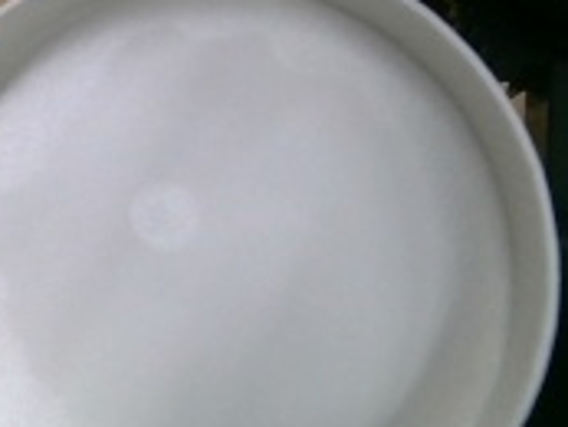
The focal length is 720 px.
[request] Estimate depth: point x=244, y=87. Use centimeters.
[reply] 7.6 cm
[request] Does point x=484, y=362 sit beyond the 10 cm mark from the camera? True or false?
[reply] False
[request] If I'm looking through this camera, how far away is point x=113, y=152? Use centimeters.
[reply] 7.4 cm
[request] Estimate how far point x=70, y=106 lies from point x=454, y=119 in the physical scene. Use centimeters.
[reply] 4.0 cm
[request] Depth to point x=70, y=106, please. Use centimeters.
[reply] 7.3 cm
[request] How far away does point x=454, y=119 sit from the point where this was shot? Use centimeters.
[reply] 7.8 cm
